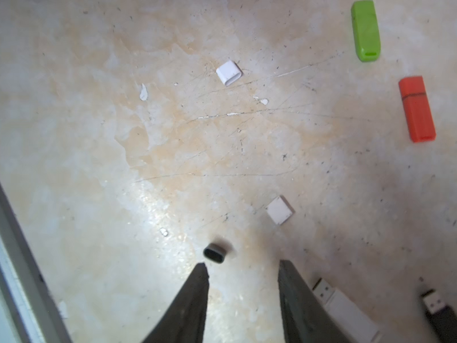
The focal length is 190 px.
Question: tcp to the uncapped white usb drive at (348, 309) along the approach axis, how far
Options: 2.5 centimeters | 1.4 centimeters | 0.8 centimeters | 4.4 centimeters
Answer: 2.5 centimeters

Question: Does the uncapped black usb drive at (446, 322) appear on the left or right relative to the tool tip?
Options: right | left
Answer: right

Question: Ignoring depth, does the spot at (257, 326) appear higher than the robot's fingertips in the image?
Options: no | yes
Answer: no

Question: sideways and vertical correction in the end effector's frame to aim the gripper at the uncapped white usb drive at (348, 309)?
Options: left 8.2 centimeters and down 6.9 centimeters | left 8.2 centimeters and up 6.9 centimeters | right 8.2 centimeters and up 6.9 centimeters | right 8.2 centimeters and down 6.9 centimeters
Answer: right 8.2 centimeters and down 6.9 centimeters

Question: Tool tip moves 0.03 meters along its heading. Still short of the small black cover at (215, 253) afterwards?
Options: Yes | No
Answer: Yes

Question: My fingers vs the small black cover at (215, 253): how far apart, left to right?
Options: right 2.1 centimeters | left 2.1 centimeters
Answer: left 2.1 centimeters

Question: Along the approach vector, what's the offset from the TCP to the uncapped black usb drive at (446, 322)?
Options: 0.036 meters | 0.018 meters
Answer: 0.018 meters

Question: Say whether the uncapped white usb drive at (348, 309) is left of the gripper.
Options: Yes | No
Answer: No

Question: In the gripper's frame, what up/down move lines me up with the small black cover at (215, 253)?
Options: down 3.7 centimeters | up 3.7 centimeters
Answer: down 3.7 centimeters

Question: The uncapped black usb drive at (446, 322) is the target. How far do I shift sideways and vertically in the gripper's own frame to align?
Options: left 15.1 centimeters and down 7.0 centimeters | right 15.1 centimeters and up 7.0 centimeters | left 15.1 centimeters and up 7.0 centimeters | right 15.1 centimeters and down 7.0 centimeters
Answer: right 15.1 centimeters and down 7.0 centimeters

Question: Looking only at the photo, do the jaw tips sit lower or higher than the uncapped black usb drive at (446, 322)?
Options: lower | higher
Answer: higher

